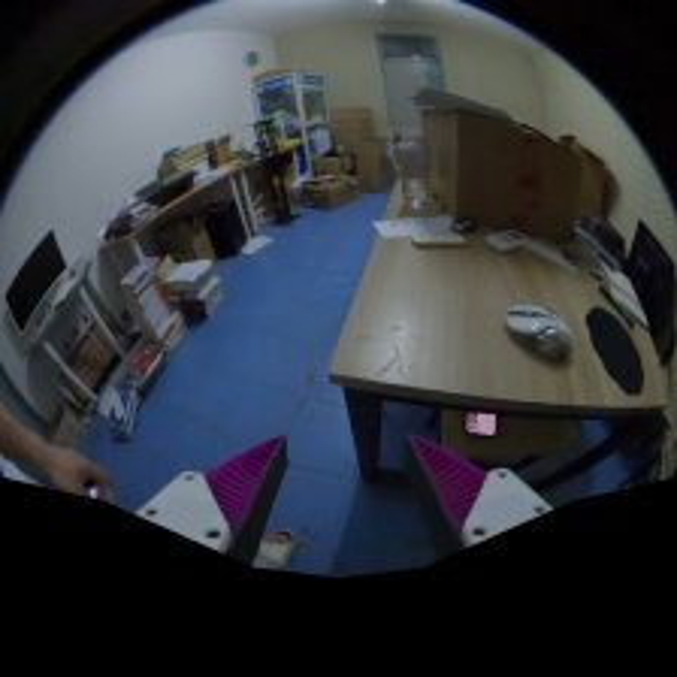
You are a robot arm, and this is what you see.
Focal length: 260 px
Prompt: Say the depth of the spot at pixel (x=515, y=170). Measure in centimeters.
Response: Roughly 42.1 centimeters.

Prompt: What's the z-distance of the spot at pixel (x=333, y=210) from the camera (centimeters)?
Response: Roughly 249.4 centimeters.

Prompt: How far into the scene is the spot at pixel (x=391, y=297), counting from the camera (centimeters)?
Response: Its depth is about 39.3 centimeters.

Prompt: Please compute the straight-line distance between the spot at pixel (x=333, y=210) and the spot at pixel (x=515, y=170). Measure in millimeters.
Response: Somewhere around 2314 millimeters.

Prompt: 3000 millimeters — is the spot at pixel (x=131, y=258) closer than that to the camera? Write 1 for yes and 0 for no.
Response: 1

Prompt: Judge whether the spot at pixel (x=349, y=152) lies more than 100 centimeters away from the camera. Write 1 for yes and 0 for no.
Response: 1

